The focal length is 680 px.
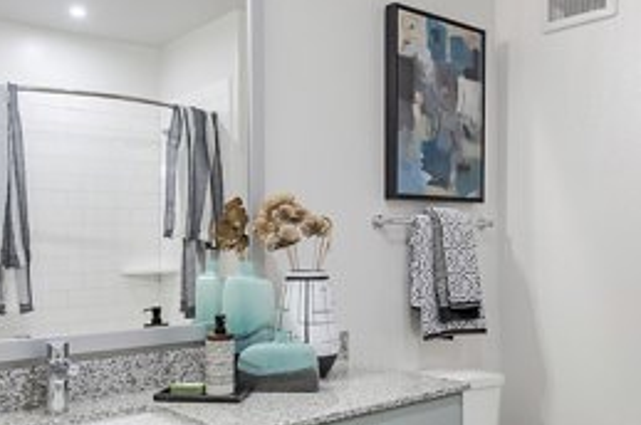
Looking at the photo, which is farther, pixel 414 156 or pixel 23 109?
pixel 414 156

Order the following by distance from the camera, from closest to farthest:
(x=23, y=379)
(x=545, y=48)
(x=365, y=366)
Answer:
1. (x=23, y=379)
2. (x=365, y=366)
3. (x=545, y=48)

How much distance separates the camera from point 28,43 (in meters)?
1.73

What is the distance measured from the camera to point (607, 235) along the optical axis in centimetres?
262

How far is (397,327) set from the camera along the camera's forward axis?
2.53m

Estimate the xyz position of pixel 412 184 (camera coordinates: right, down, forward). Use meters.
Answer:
(0.34, -0.10, 2.56)

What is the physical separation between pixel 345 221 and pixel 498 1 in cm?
132

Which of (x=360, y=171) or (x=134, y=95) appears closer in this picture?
(x=134, y=95)

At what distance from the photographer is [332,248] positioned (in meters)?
2.34

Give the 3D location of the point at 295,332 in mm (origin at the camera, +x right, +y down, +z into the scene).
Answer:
(-71, 347, 1953)

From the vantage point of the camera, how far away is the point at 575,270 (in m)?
2.71

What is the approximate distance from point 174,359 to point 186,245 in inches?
12.7

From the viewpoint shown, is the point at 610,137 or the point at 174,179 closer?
the point at 174,179

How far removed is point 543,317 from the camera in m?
2.81

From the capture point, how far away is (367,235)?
245cm

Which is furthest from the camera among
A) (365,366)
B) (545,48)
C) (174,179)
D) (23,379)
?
(545,48)

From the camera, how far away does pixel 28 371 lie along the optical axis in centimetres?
164

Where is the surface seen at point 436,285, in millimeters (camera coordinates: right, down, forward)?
(437, 277, 2557)

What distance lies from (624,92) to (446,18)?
738mm

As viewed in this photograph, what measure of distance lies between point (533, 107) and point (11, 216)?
210cm

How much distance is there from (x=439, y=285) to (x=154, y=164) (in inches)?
46.6

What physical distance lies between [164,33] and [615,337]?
195 centimetres

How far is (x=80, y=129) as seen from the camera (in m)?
1.80
